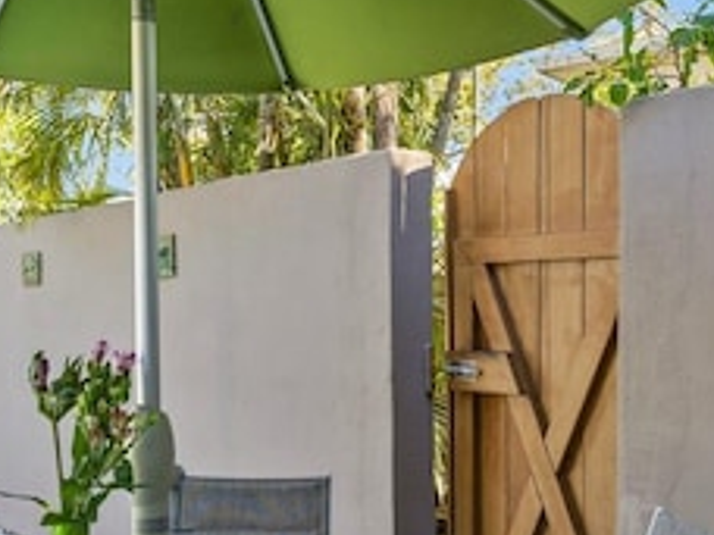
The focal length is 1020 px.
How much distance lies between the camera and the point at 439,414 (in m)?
4.19

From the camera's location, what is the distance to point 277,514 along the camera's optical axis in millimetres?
2952

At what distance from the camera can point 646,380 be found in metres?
3.07

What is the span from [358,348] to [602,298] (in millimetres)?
1019

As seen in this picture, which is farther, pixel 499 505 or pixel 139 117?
pixel 499 505

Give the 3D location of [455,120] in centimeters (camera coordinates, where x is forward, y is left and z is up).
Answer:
(824, -78, 114)

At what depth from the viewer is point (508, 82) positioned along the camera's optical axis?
1019cm

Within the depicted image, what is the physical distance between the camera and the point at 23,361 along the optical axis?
6.67 metres

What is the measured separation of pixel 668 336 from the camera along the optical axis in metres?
3.02

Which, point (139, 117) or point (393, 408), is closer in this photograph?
point (139, 117)

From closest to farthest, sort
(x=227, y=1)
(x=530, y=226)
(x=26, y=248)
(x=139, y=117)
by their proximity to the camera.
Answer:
1. (x=139, y=117)
2. (x=227, y=1)
3. (x=530, y=226)
4. (x=26, y=248)

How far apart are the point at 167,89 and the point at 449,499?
1.89 metres

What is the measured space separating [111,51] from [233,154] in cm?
339

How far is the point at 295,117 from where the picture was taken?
6307 millimetres

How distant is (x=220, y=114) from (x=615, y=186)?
3647 mm

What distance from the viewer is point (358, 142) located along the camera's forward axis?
636 cm

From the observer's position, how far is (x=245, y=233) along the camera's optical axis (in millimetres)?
4682

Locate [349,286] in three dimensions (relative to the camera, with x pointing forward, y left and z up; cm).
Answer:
(400, 3, -8)

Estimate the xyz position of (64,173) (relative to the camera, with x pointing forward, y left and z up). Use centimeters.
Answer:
(657, 186, 58)

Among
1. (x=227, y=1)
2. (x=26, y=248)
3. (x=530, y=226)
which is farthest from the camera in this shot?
(x=26, y=248)

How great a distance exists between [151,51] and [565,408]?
2094 millimetres

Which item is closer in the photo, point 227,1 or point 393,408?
point 227,1

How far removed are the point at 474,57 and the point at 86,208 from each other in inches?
150
